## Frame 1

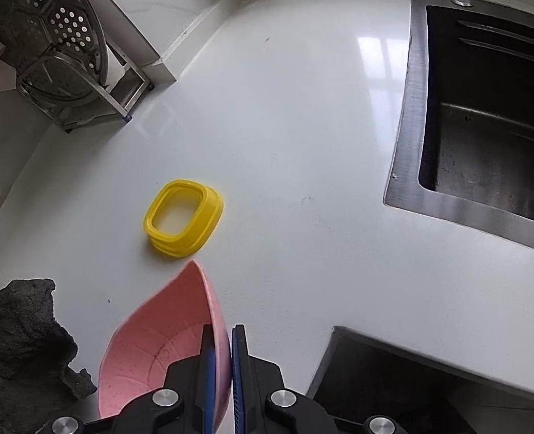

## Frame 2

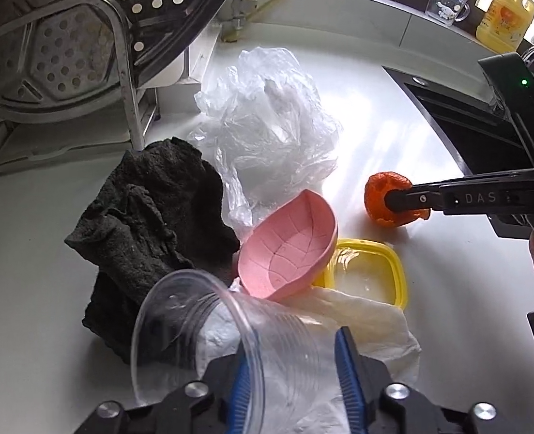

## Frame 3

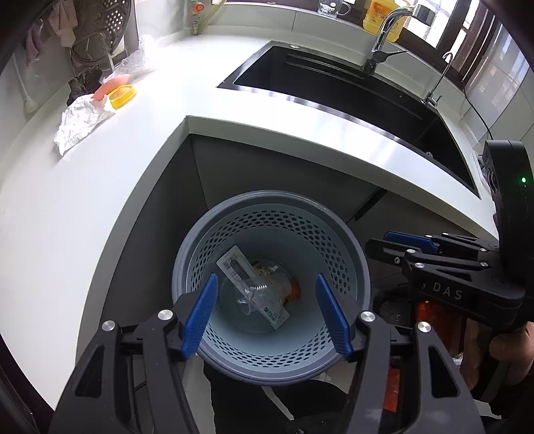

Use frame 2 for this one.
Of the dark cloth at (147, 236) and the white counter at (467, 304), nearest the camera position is the dark cloth.
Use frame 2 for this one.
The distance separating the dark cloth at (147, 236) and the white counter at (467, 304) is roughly 24.6 cm.
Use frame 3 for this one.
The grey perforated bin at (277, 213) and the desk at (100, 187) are 27.0 cm apart.
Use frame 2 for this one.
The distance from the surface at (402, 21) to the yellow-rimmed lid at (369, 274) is 61.5 cm.
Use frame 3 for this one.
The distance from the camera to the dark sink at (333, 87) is 55.7 cm.
